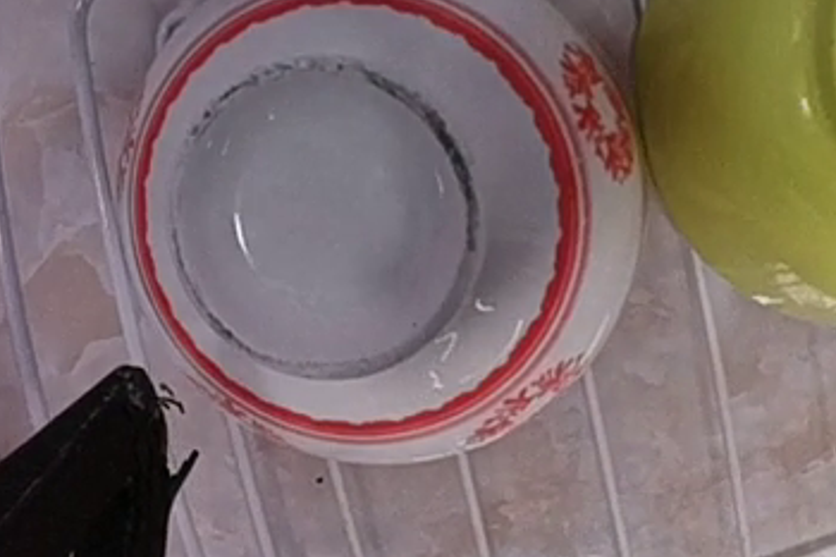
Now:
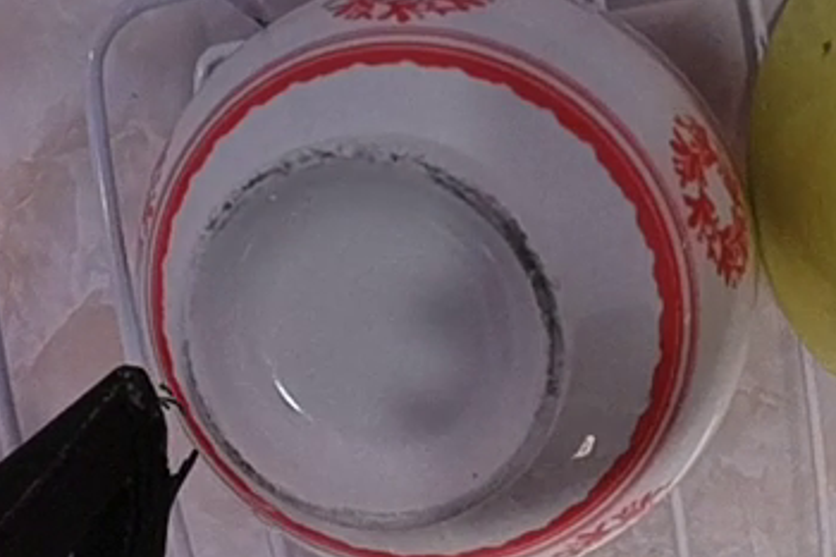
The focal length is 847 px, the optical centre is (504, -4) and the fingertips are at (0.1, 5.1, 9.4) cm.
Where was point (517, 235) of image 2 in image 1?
[437, 122]
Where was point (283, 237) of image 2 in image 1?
[252, 135]
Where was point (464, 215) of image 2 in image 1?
[397, 109]
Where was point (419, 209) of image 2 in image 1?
[360, 106]
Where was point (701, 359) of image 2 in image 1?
[595, 238]
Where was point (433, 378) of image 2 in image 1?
[375, 246]
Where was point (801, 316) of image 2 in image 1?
[689, 221]
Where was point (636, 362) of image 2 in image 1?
[541, 236]
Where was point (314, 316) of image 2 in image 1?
[278, 198]
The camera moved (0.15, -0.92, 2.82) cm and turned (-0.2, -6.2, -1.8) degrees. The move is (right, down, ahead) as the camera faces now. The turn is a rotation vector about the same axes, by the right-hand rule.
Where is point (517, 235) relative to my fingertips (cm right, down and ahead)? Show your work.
Match in image 1: (437, 122)
Lens distortion: small
Without the rotation = (437, 122) rotated by (0.2, 6.2, 1.8) degrees = (525, 118)
Parallax in y = 118 − 235 = -117 px
Pixels from centre = 118 − (-4) = 122 px
Depth = (focal length × move down − pixels from centre × move ahead) / parallax = (847 × (-0.92) − 122 × 2.82) / (-117) = (-779.24 − 344.04) / (-117) = -1123.28 / (-117) = 9.6 cm
Right of the camera = (x − centre x) × depth / focal length = (517 − 504) × 9.6 / 847 = 0.1 cm
Down from the camera = (y − centre y) × depth / focal length = (235 − (-4)) × 9.6 / 847 = 2.7 cm
Offset = (right, down, depth) − fingertips = (0.1, 2.7, 9.6) − (0.1, 5.1, 9.4) = (0.0, -2.4, 0.2) cm
Would closing now pinch that exact spot? no
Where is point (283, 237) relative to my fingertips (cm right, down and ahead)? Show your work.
Match in image 1: (252, 135)
Lens distortion: large, but it mostly cancels out here
Without the rotation = (252, 135) rotated by (0.2, 6.2, 1.8) degrees = (345, 122)
Parallax in y = 122 − 237 = -115 px
Pixels from centre = 122 − (-4) = 126 px
Depth = (focal length × move down − pixels from centre × move ahead) / parallax = (847 × (-0.92) − 126 × 2.82) / (-115) = (-779.24 − 355.32) / (-115) = -1134.56 / (-115) = 9.9 cm
Right of the camera ≈ -2.7 cm
Down from the camera ≈ 2.9 cm
Offset = (right, down, depth) − fingertips = (-2.7, 2.9, 9.9) − (0.1, 5.1, 9.4) = (-2.8, -2.2, 0.5) cm
Would closing now pinch that exact spot? maybe
